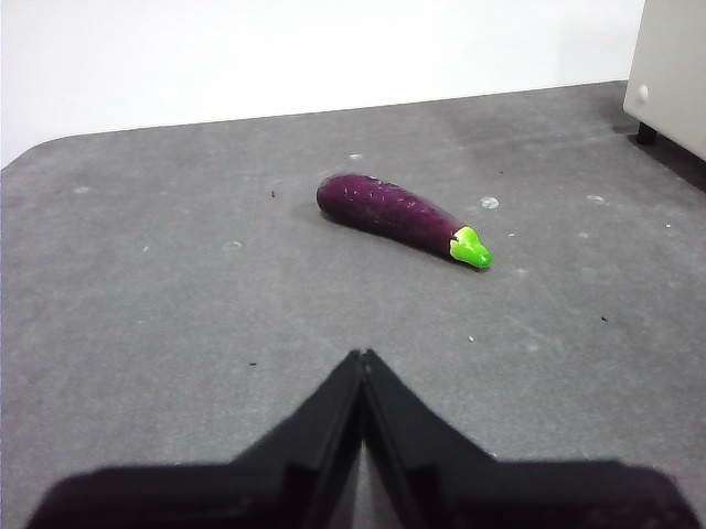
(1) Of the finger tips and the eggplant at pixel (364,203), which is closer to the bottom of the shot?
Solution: the finger tips
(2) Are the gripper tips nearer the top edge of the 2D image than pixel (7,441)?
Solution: yes
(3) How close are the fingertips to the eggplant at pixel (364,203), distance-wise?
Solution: 29.5 cm
